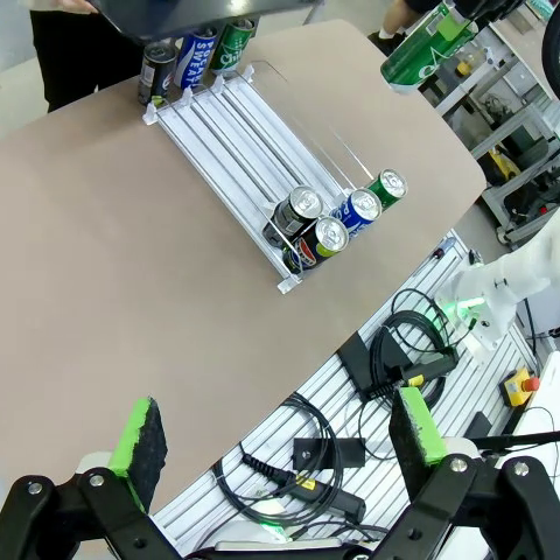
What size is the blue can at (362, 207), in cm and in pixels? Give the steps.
Actual span ≈ 6.0 cm
Edge pixels: (344, 223), (375, 196)
Span in pixels = √((375 − 344)² + (223 − 196)²) = 41 px
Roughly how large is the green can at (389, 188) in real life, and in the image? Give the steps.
Actual span ≈ 4.8 cm
Edge pixels: (379, 174), (398, 200)
Span in pixels = √((398 − 379)² + (200 − 174)²) = 32 px
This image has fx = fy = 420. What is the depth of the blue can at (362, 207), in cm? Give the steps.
Depth = focal length × actual span / span in pixels = 420 × 6.0 / 41 = 61.5 cm
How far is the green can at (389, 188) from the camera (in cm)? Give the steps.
Depth = focal length × actual span / span in pixels = 420 × 4.8 / 32 = 63.0 cm
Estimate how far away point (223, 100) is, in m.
0.728
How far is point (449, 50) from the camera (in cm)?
37.8
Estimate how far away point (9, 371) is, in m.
0.491
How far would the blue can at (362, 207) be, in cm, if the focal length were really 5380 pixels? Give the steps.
Depth = focal length × actual span / span in pixels = 5380 × 6.0 / 41 = 787.3 cm
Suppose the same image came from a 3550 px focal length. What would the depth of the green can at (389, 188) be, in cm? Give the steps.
Depth = focal length × actual span / span in pixels = 3550 × 4.8 / 32 = 532.5 cm
